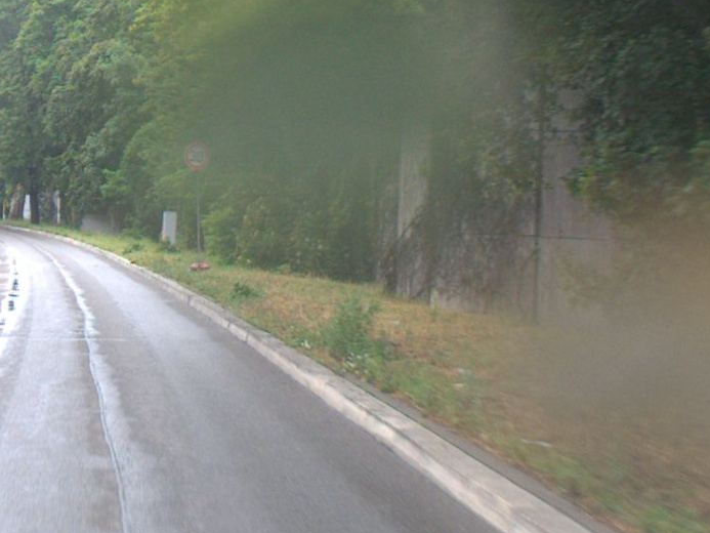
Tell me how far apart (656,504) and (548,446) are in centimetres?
199

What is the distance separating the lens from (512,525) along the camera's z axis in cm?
842

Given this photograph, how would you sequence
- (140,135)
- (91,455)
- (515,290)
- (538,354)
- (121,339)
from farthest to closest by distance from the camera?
(140,135), (515,290), (121,339), (538,354), (91,455)

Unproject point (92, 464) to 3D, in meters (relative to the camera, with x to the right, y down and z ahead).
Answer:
(-1.61, 1.16, 10.12)

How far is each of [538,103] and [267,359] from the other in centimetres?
508

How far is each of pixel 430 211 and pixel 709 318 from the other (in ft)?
31.3

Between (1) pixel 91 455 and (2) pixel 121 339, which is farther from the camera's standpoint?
(2) pixel 121 339

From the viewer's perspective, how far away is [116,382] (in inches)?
578

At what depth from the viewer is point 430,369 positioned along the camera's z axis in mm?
13902

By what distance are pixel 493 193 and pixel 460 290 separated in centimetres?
157

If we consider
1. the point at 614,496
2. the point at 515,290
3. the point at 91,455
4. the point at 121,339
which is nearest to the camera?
the point at 614,496

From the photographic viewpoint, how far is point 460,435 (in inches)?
436

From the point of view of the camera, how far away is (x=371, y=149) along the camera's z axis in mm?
40102

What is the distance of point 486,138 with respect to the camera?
71.8 ft

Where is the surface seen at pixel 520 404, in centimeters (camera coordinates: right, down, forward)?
(117, 94, 1212)

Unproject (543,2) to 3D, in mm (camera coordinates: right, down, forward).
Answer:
(2152, -2910, 19428)

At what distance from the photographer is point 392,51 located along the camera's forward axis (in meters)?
46.7

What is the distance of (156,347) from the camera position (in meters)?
18.9

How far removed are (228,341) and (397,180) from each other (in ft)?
54.2

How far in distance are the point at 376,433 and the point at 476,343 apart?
5252 millimetres

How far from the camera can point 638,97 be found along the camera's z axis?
17830 millimetres

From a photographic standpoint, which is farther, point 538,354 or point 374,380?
point 538,354

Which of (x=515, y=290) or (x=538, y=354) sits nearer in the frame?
(x=538, y=354)
